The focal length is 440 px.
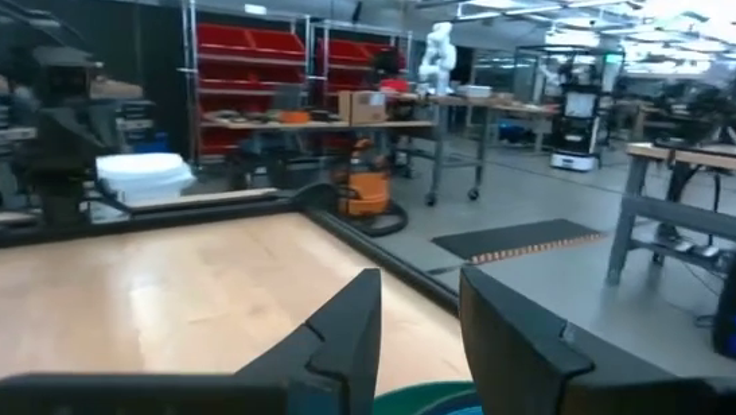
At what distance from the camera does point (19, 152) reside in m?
0.50

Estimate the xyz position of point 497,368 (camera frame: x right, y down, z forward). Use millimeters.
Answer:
(24, 30, 79)

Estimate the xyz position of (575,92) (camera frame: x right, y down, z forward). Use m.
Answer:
(2.495, -1.383, 5.155)

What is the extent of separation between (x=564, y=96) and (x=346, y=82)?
8.896 feet

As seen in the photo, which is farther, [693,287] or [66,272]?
[693,287]

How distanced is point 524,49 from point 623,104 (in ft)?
4.60

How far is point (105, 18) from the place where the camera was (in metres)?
3.42

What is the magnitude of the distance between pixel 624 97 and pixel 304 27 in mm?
3962

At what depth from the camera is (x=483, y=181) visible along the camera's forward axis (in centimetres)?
471.3

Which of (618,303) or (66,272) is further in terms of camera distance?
(618,303)

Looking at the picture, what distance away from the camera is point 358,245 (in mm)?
643

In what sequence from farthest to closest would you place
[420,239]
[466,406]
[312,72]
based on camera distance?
[312,72] > [420,239] > [466,406]

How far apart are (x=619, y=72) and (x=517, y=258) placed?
3.69 meters

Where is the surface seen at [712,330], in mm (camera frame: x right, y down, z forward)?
(1713, 612, 2095)

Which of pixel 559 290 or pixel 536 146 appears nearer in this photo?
pixel 559 290

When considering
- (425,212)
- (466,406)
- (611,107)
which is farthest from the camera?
(611,107)

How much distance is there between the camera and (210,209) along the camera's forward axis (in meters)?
0.74

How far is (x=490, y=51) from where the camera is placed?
5.54 m

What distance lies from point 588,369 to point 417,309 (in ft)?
1.45

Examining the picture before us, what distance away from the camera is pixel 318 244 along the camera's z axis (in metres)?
0.66

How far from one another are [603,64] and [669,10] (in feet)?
2.83

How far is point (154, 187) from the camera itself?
2142 millimetres

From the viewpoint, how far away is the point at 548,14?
545.2 centimetres
